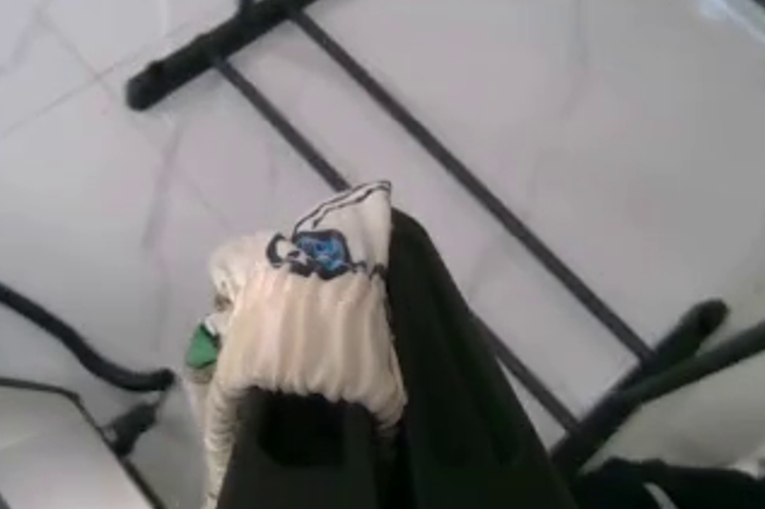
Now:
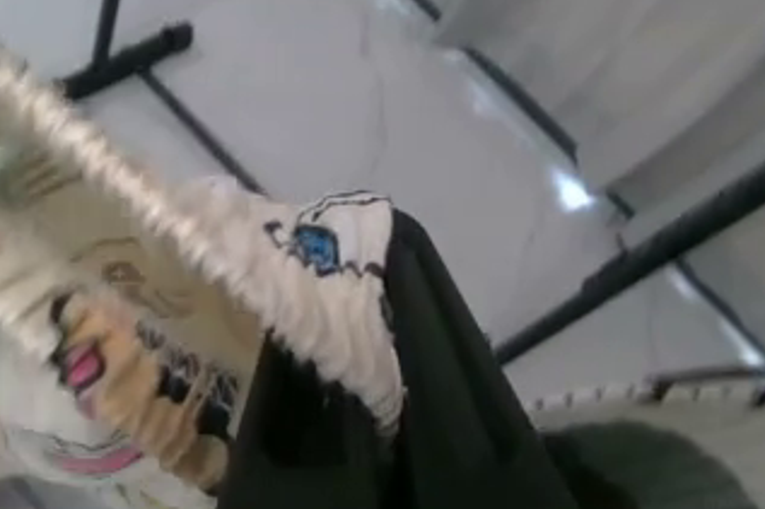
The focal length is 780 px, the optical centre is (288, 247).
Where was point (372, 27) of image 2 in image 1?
out of view
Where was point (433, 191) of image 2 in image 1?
[646, 125]
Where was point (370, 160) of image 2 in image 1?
[568, 92]
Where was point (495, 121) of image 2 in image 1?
[730, 29]
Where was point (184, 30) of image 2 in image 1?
out of view
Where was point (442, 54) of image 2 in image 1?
out of view
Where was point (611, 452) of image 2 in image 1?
out of view
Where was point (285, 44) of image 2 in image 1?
out of view
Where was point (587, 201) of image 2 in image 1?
out of view
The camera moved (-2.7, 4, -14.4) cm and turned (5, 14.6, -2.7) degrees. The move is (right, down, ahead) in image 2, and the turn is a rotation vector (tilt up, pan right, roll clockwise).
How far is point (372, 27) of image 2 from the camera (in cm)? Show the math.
Match in image 1: out of view, so can't triangulate
Depth by eye: about 153.4 cm
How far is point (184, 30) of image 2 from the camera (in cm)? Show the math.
Match in image 1: out of view, so can't triangulate
Depth by eye: about 131.7 cm
